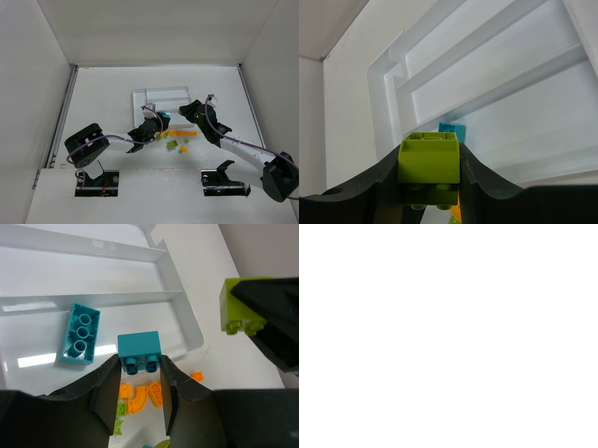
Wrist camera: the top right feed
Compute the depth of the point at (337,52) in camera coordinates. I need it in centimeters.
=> 68.9 cm
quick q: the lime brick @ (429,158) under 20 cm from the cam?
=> yes
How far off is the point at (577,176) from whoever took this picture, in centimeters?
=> 21.3 cm
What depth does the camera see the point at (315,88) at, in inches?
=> 32.0 in
